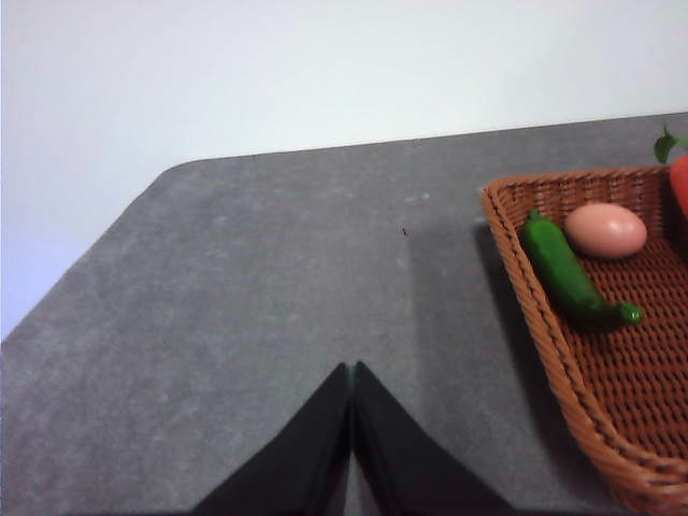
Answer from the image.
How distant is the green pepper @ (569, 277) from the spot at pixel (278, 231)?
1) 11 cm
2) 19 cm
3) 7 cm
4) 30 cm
4)
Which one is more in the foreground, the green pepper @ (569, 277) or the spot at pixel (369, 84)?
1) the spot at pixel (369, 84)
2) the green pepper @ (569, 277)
2)
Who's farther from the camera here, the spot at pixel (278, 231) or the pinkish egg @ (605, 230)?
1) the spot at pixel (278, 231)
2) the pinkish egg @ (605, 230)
1)
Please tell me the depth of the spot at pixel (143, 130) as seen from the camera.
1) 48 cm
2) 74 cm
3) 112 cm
2)
